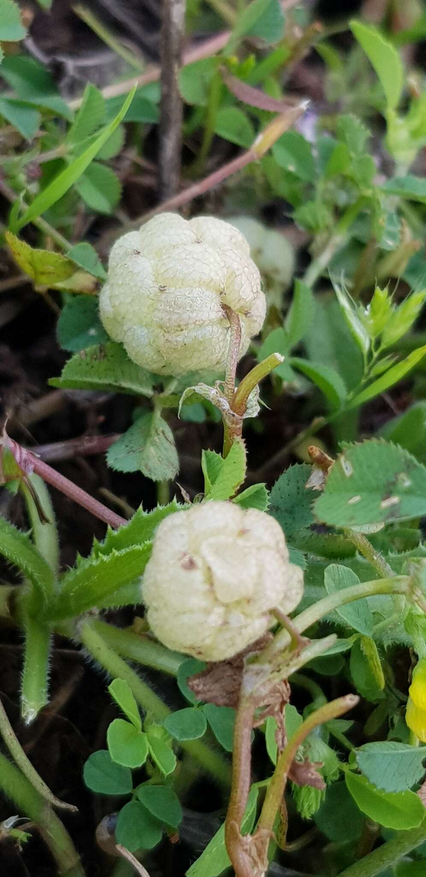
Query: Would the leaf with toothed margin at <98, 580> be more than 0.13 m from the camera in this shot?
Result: No.
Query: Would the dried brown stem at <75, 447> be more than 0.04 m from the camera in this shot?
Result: Yes.
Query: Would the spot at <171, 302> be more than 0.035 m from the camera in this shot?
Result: Yes.
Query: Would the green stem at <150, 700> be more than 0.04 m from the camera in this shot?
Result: Yes.
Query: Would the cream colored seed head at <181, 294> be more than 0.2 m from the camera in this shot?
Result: No.
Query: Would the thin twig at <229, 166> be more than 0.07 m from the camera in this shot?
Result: Yes.
